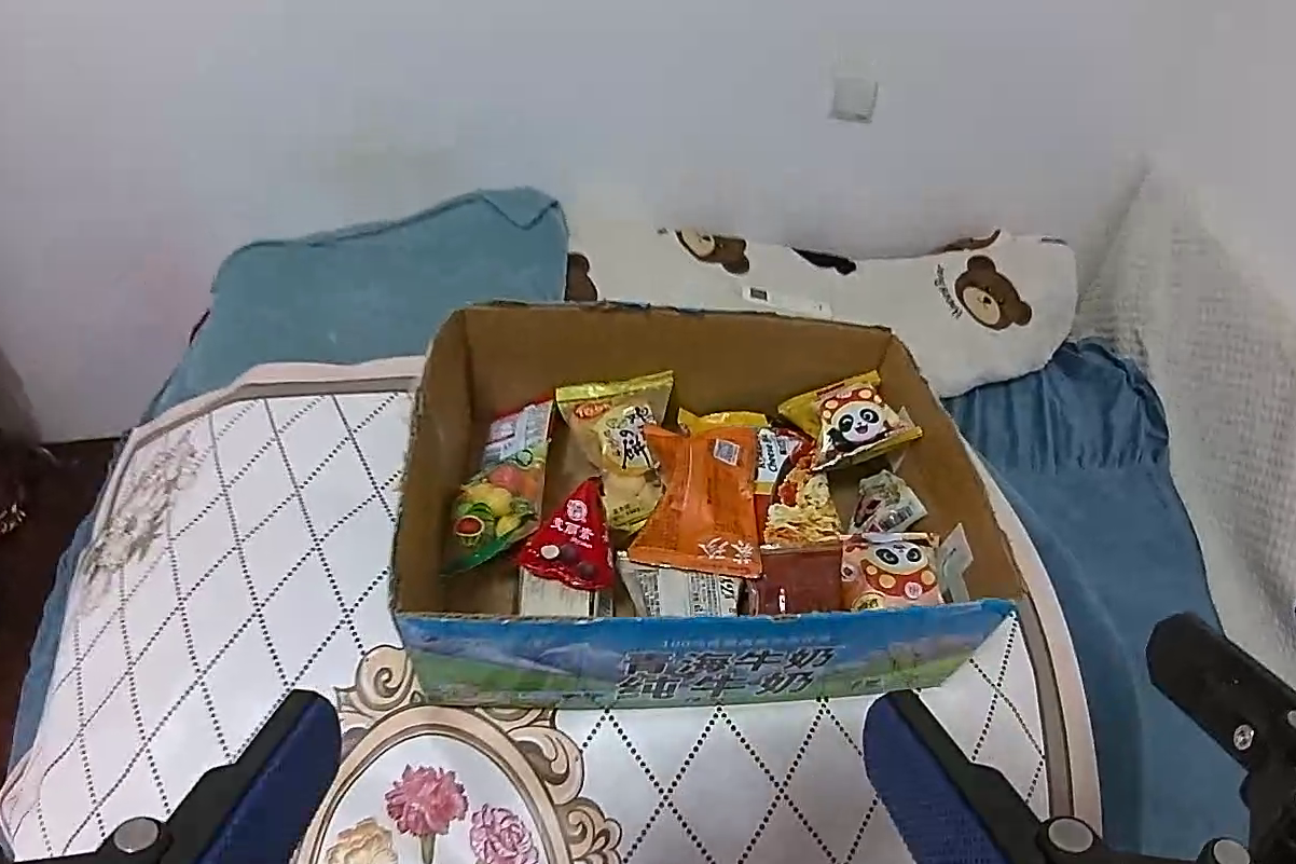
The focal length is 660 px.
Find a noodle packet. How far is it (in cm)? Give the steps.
Position in the image: (495, 508)
Endpoints: (465, 482), (543, 491)
Size in pixels = √((543 - 465)² + (491 - 482)²) = 79 px
Real size ≈ 5.0 cm
Distance = focal length × real size / size in pixels = 660 × 5.0 / 79 = 41.8 cm
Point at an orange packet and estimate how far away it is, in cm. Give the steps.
Position in the image: (704, 518)
Endpoints: (694, 570), (696, 434)
Size in pixels = √((696 - 694)² + (570 - 434)²) = 136 px
Real size ≈ 8.7 cm
Distance = focal length × real size / size in pixels = 660 × 8.7 / 136 = 42.2 cm
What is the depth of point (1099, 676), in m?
0.383
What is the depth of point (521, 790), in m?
0.357
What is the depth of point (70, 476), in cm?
152.8
